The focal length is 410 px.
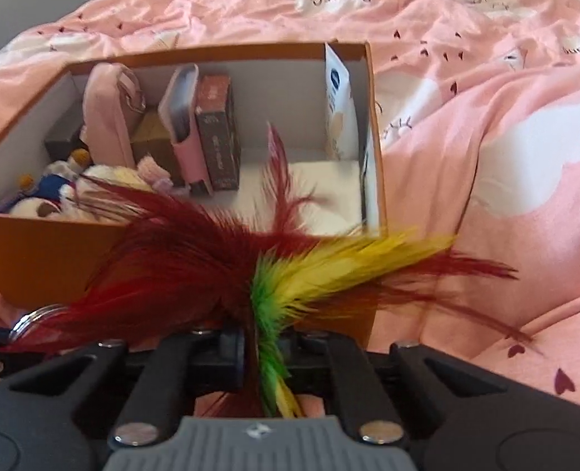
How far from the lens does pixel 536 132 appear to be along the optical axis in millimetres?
267

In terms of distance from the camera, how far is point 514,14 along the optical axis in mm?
673

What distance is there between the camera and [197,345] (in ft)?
0.29

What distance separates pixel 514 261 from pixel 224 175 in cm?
24.7

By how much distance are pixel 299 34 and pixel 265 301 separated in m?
0.57

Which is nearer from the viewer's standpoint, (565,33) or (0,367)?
(0,367)

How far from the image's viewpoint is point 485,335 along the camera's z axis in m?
0.23

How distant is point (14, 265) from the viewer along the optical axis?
0.24 meters

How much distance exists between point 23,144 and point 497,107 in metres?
0.44

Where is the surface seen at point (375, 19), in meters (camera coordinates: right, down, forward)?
(0.146, -0.352, 0.609)

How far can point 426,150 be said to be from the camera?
37.2 centimetres

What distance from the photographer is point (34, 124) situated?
32.3 cm

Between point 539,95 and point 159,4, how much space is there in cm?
72.2

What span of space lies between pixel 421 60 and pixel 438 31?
0.518ft

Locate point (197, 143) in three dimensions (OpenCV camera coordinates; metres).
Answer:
(-0.075, -0.075, 0.329)

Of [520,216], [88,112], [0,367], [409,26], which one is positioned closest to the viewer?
[0,367]

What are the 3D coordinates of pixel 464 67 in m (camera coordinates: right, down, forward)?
(0.227, -0.210, 0.469)

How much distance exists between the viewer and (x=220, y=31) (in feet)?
1.97

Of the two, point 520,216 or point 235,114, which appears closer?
point 520,216

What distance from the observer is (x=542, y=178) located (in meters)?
0.23

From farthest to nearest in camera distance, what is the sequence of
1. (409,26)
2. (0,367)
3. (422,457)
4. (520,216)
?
(409,26), (520,216), (0,367), (422,457)

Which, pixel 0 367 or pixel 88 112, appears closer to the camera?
pixel 0 367

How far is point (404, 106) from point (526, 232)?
0.26 meters
